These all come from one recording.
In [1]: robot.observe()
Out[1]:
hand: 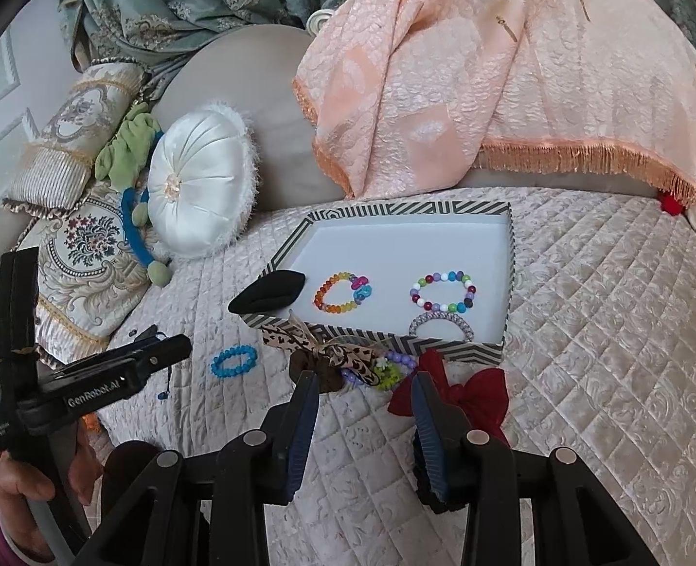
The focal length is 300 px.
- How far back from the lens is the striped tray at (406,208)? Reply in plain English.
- 42.8 cm from the camera.
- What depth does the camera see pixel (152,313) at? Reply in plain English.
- 57.9 cm.
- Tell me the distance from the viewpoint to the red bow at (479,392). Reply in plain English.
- Close to 20.0 cm.
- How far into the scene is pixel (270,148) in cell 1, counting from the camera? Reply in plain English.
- It's roughly 62.7 cm from the lens.
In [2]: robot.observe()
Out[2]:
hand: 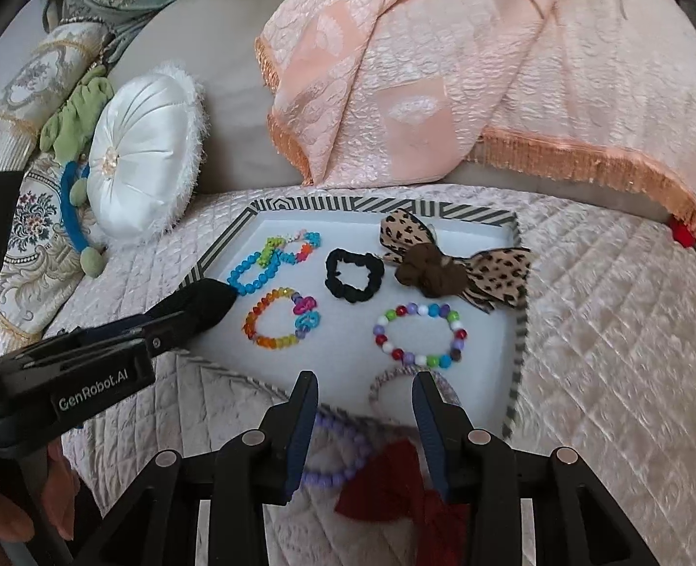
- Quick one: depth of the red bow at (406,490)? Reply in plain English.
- About 13.4 cm.
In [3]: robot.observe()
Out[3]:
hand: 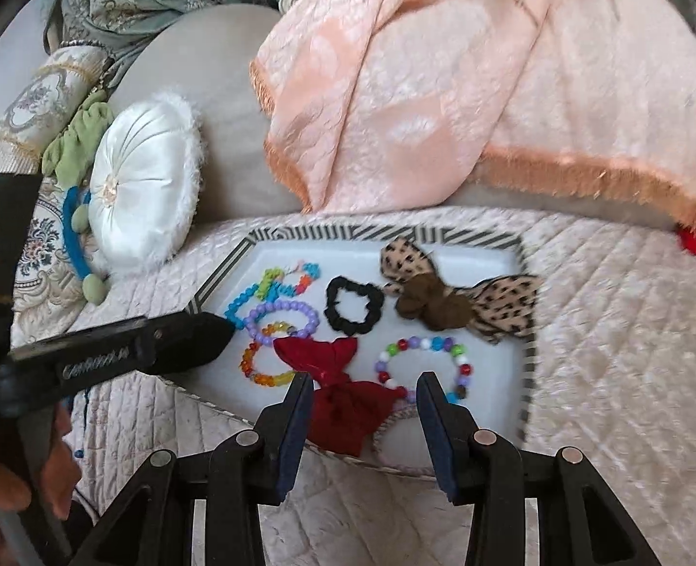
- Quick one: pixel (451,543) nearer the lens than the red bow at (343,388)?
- Yes
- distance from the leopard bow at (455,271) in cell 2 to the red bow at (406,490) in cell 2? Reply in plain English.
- 16.5 cm
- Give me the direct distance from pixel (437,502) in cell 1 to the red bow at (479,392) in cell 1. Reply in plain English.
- Straight line: 8.8 cm.
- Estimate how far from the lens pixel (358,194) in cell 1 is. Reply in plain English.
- 56.9 cm, roughly.
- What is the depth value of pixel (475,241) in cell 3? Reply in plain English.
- Estimated at 27.7 cm.
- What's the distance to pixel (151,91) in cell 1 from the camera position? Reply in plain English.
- Approximately 67.8 cm.
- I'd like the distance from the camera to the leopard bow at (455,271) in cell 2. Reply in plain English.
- I'd estimate 22.9 cm.
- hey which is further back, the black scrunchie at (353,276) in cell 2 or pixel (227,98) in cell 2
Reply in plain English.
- Probably pixel (227,98) in cell 2.
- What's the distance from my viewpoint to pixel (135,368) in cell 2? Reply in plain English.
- I'd estimate 9.1 cm.
